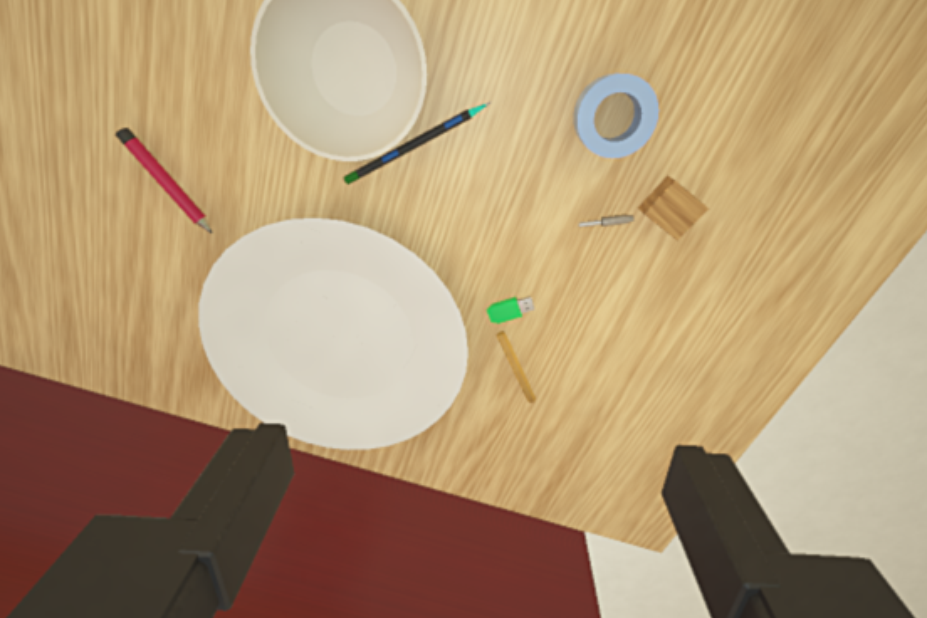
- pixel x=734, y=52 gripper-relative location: right 16.6 cm, up 8.4 cm, forward 28.1 cm
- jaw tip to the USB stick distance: 29.5 cm
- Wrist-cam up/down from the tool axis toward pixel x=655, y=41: up
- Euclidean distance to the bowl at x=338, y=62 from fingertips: 30.9 cm
